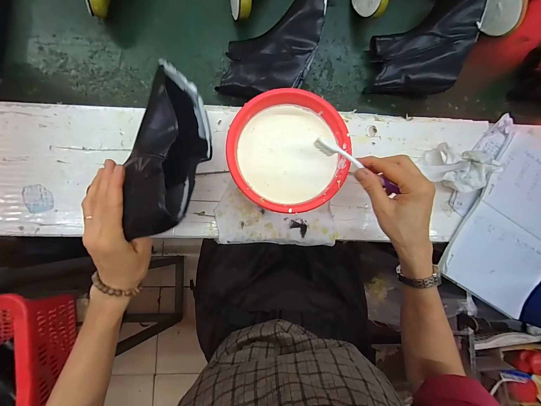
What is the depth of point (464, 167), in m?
0.397
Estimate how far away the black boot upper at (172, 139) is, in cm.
31.7
